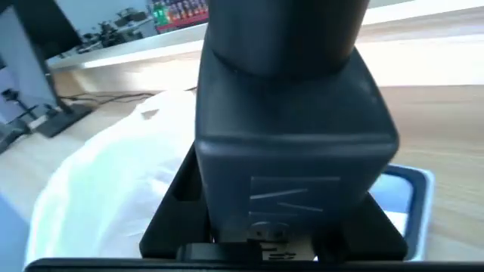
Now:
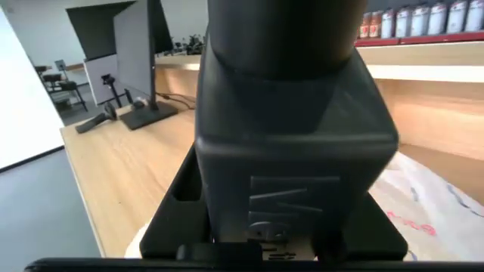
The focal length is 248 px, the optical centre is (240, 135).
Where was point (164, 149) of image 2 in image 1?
[82, 145]
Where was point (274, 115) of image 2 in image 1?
on the gripper
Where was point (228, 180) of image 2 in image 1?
on the gripper
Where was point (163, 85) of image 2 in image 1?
[73, 87]
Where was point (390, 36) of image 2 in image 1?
out of view
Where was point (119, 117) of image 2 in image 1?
[35, 129]
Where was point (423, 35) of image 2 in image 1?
out of view
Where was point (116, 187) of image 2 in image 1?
[43, 189]
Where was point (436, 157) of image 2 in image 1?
hidden
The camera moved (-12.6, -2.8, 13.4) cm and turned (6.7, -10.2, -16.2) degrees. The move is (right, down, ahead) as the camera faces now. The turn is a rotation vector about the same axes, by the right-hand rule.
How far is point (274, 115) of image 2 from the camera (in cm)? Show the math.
Same point in image 1: it moves with the camera, so can't triangulate
Estimated depth: about 5.0 cm
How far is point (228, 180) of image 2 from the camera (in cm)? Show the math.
Same point in image 1: it moves with the camera, so can't triangulate
Estimated depth: about 5.4 cm
